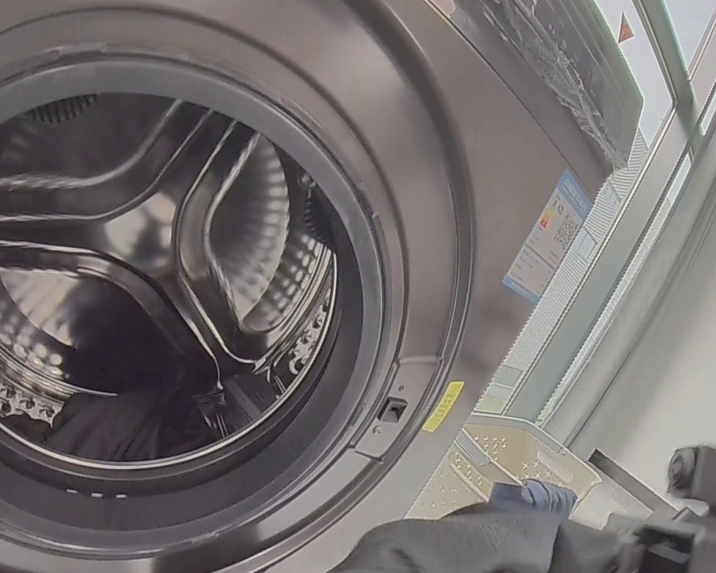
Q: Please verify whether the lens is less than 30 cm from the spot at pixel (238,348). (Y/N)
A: N
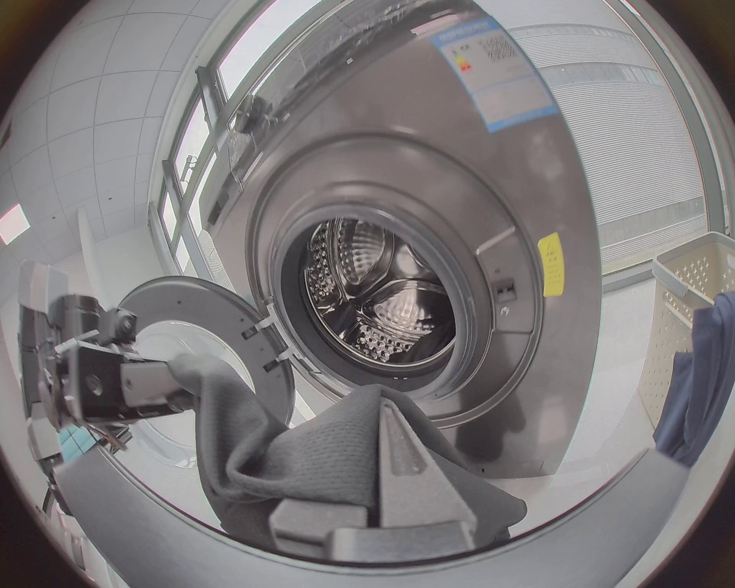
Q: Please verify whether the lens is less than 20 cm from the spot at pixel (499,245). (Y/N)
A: Y
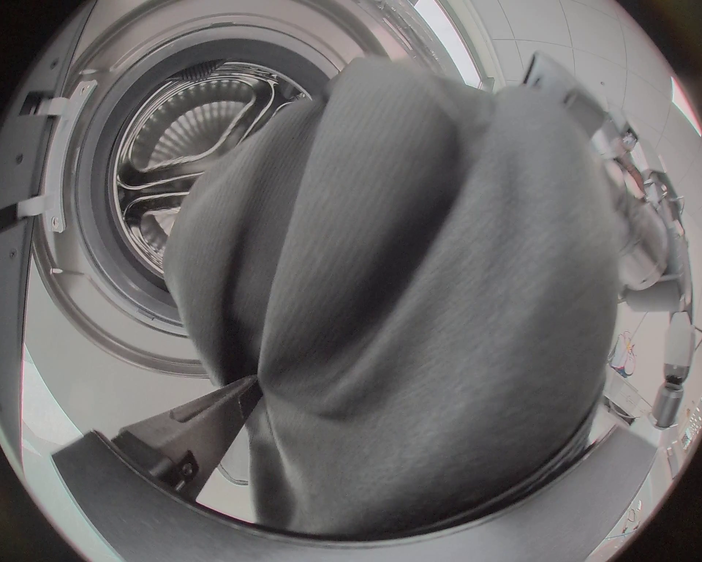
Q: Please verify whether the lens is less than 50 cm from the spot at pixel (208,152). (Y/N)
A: Y
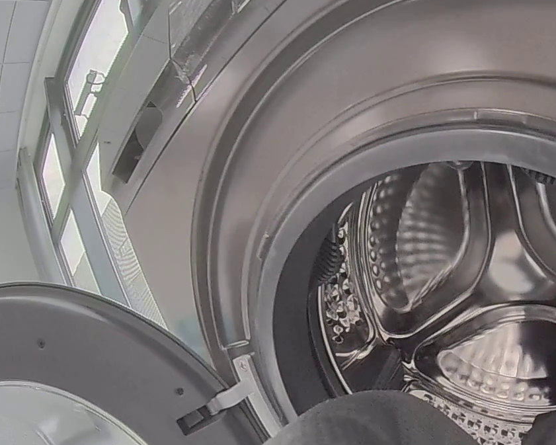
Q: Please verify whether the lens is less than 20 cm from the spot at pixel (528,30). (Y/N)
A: Y
